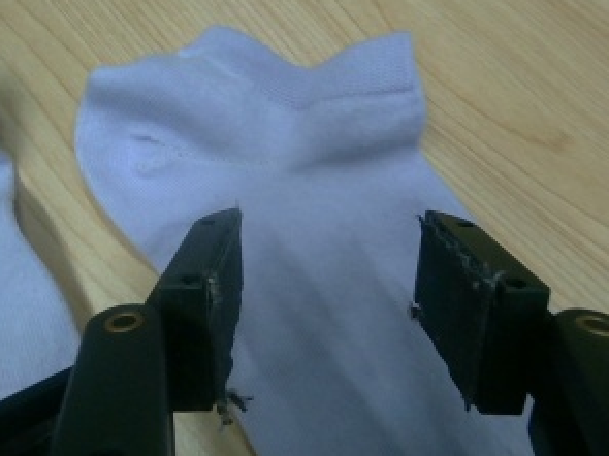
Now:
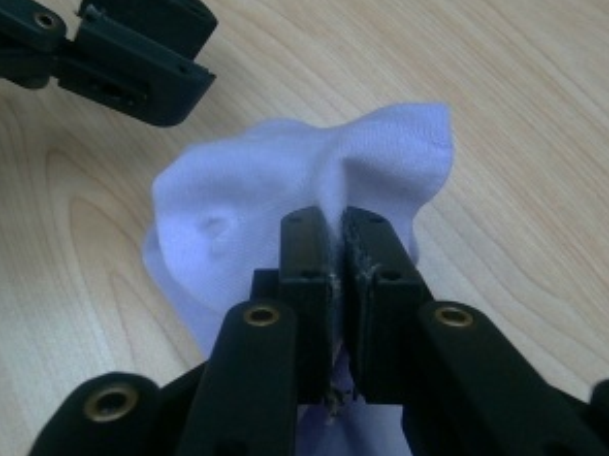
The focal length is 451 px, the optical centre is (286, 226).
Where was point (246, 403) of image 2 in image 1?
on the gripper
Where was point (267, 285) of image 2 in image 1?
on the gripper
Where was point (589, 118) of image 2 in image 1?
out of view
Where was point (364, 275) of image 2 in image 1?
on the gripper
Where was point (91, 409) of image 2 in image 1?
on the gripper
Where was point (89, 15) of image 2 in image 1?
out of view
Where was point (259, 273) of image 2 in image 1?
on the gripper
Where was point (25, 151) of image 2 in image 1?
out of view
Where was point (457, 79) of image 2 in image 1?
out of view
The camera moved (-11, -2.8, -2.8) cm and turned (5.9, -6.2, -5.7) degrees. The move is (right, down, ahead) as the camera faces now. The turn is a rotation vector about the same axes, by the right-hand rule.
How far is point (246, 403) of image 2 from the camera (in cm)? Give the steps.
Same point in image 1: it moves with the camera, so can't triangulate
Depth by eye ≈ 5.5 cm
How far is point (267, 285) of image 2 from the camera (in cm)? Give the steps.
Same point in image 1: it moves with the camera, so can't triangulate
Depth by eye ≈ 8.2 cm
